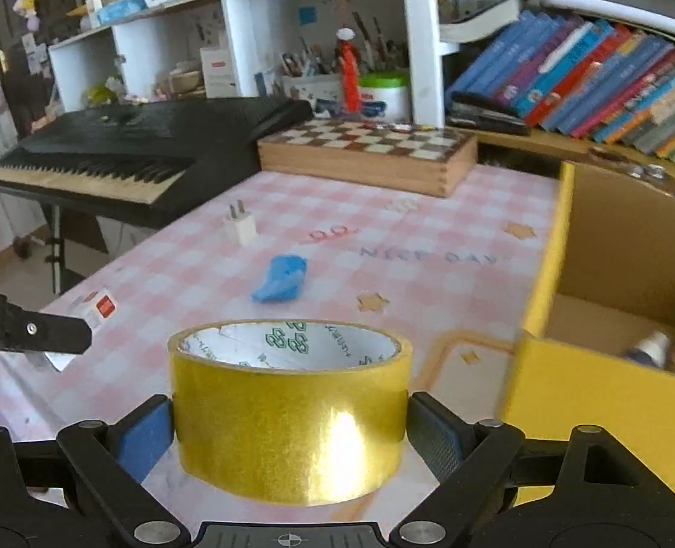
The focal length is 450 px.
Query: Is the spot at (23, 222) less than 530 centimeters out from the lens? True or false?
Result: true
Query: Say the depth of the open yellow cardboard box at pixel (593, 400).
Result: approx. 15.2 centimeters
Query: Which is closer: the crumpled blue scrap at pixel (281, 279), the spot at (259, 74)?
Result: the crumpled blue scrap at pixel (281, 279)
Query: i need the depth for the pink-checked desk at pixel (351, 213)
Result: approx. 52.0 centimeters
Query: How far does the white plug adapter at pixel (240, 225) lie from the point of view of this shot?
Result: approx. 46.6 centimeters
